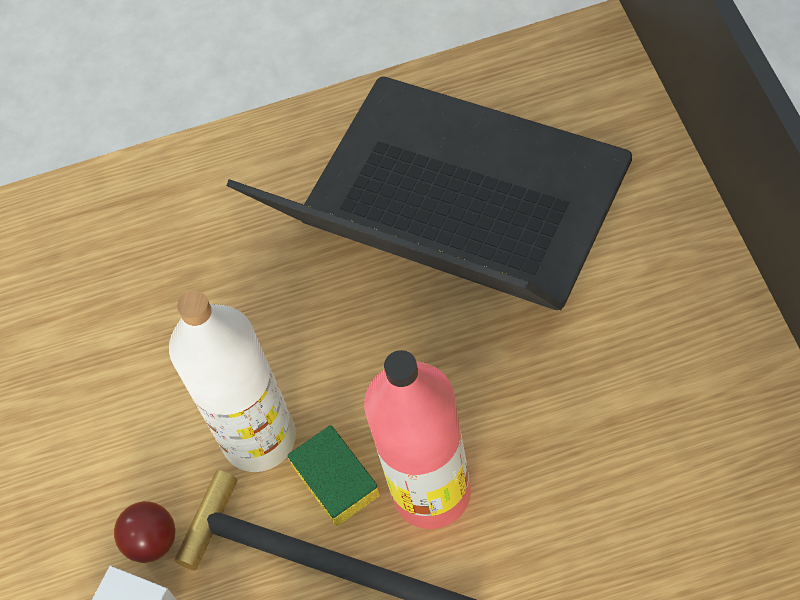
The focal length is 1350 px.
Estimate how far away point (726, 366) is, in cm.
153.8
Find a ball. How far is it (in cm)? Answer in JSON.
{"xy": [144, 532], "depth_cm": 144.9}
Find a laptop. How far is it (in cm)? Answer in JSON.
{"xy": [465, 191], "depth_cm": 168.2}
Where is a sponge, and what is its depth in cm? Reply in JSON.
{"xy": [334, 475], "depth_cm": 149.1}
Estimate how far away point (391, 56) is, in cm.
281.0
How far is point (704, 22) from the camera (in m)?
1.513
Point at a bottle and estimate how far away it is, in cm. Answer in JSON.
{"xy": [231, 383], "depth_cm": 135.2}
